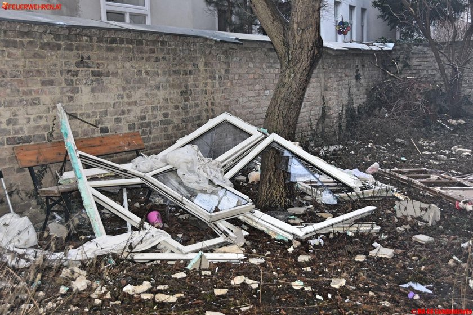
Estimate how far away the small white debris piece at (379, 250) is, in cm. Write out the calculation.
Edge pixels: (372, 244), (394, 252)
True size ≈ 23.9 cm
Apparent size = √((394 − 372)² + (252 − 244)²) = 23 px
Focal length ≈ 430 px
Depth = focal length × true size / apparent size = 430 × 23.9 / 23 = 446.8 cm
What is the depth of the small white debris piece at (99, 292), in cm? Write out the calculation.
Edge pixels: (90, 295), (110, 295)
True size ≈ 16.6 cm
Apparent size = 110 − 90 = 20 px
Depth = focal length × true size / apparent size = 430 × 16.6 / 20 = 356.9 cm
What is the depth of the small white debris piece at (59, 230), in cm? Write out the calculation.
Edge pixels: (47, 226), (67, 233)
True size ≈ 24.3 cm
Apparent size = √((67 − 47)² + (233 − 226)²) = 21 px
Depth = focal length × true size / apparent size = 430 × 24.3 / 21 = 497.6 cm
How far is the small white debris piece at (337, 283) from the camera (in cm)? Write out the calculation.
Edge pixels: (330, 283), (345, 283)
True size ≈ 13.9 cm
Apparent size = 345 − 330 = 15 px
Depth = focal length × true size / apparent size = 430 × 13.9 / 15 = 398.5 cm
